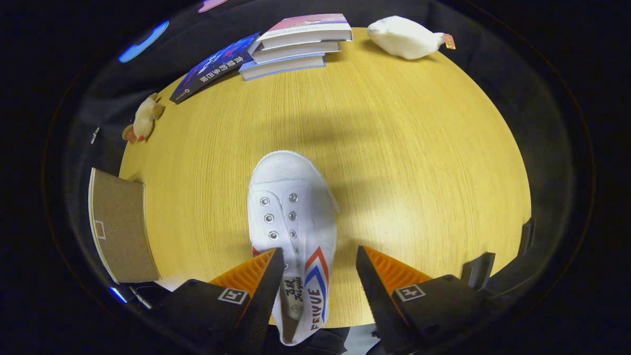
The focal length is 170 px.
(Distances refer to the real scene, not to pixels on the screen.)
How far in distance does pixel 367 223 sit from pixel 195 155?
0.964ft

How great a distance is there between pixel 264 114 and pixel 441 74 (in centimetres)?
36.7

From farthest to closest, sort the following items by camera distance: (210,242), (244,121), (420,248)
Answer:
1. (244,121)
2. (210,242)
3. (420,248)

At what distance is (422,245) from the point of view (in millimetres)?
156

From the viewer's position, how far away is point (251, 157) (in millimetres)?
222

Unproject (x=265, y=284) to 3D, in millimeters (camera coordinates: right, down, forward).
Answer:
(-33, 79, 89)

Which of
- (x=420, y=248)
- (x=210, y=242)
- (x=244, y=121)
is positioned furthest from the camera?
(x=244, y=121)

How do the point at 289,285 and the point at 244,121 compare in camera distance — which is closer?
the point at 289,285

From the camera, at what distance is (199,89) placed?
0.318 m

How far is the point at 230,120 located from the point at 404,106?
273 mm

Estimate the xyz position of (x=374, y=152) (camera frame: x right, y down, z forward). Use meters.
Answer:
(0.070, -0.034, 0.196)

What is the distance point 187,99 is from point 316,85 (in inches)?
14.10

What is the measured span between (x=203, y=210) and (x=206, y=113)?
0.219 m

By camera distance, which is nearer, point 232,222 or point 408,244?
point 408,244

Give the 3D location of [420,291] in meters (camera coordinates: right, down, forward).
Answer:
(0.053, 0.066, 0.056)

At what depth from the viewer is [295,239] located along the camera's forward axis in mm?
144

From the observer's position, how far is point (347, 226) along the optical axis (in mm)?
178

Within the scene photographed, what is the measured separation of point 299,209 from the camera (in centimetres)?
15.0

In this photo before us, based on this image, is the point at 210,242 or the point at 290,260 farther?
the point at 210,242

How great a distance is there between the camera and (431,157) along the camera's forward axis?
18.2 cm

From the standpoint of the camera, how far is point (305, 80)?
0.251m

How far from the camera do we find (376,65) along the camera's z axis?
0.244 m

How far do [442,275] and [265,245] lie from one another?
21.5 centimetres
